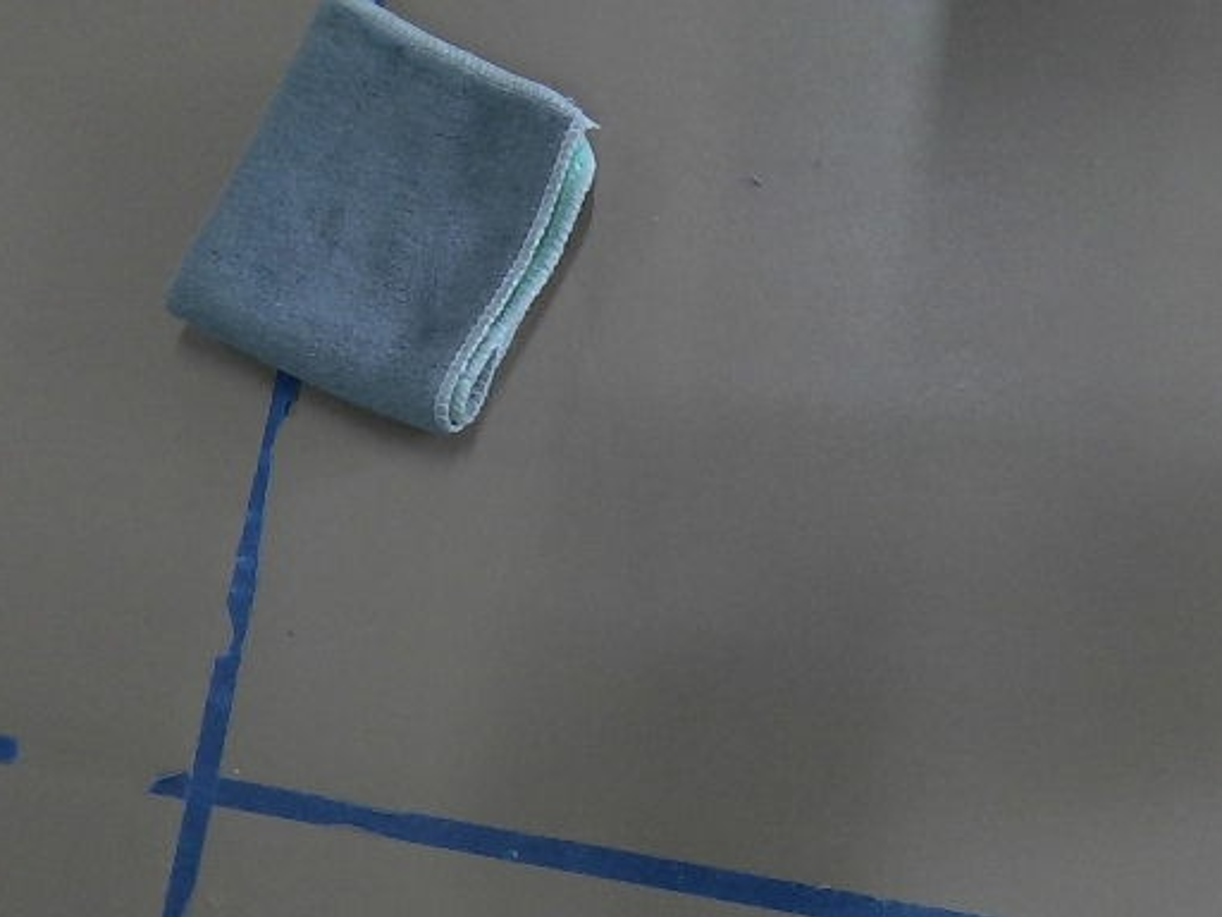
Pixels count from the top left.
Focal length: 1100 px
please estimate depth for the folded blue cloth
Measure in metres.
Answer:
0.380 metres, roughly.
